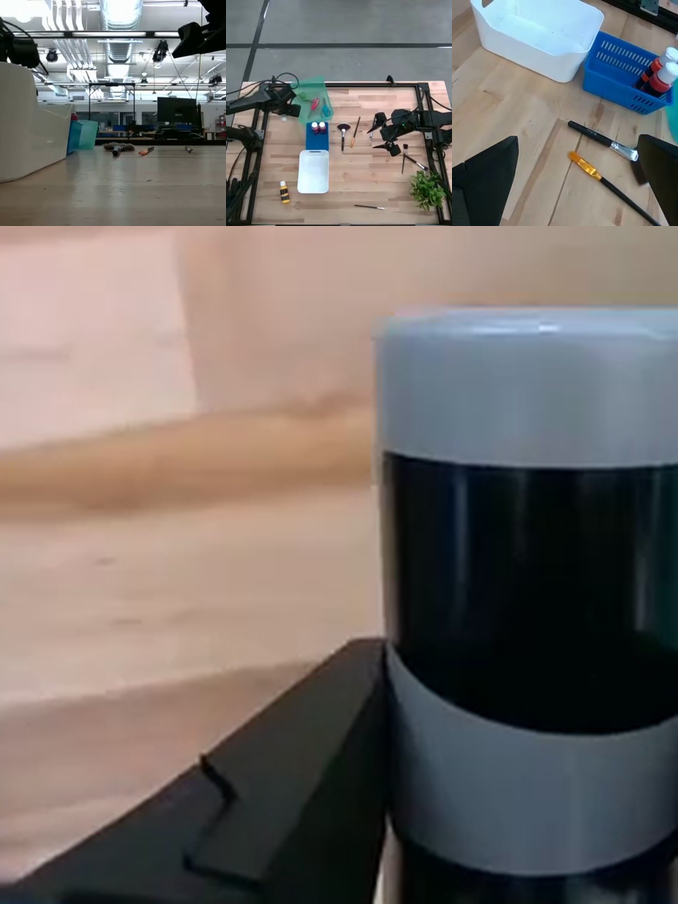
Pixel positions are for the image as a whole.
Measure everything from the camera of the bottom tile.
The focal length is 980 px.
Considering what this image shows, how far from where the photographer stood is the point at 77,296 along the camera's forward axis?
170 millimetres

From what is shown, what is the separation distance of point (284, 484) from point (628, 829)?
95 mm

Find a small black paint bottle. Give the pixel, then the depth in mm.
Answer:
(553,649), 84 mm

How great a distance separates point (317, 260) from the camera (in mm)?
164

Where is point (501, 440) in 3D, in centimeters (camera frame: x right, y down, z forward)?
(1.4, -1.0, 8.1)

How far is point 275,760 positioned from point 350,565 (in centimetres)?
9.2

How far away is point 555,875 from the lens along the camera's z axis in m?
0.088

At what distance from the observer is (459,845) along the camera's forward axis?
91mm

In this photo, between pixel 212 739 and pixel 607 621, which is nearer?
pixel 607 621

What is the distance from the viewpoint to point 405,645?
3.65 inches

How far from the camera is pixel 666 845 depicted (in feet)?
0.300

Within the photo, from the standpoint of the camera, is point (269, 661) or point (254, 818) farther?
point (269, 661)

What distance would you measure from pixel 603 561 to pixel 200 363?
104mm

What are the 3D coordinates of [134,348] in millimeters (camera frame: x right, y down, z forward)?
(-34, -37, 169)

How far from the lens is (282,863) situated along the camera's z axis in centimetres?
6.3

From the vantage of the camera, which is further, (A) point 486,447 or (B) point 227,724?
(B) point 227,724

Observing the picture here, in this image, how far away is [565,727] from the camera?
0.281 ft
